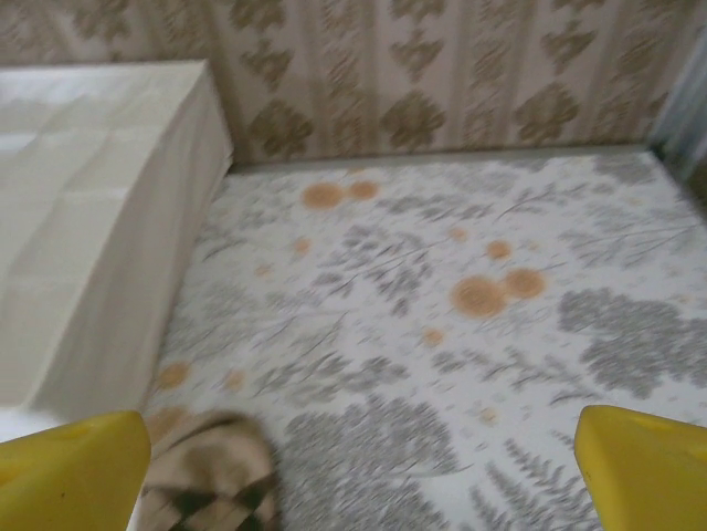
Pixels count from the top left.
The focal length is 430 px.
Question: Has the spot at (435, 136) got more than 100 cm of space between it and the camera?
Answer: No.

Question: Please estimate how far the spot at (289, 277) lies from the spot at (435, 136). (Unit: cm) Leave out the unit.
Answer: 23

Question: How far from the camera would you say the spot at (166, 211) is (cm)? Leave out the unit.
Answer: 32

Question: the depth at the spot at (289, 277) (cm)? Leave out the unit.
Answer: 36

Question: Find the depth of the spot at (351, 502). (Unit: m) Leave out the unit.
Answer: 0.25

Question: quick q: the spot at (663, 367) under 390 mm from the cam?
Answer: Yes.

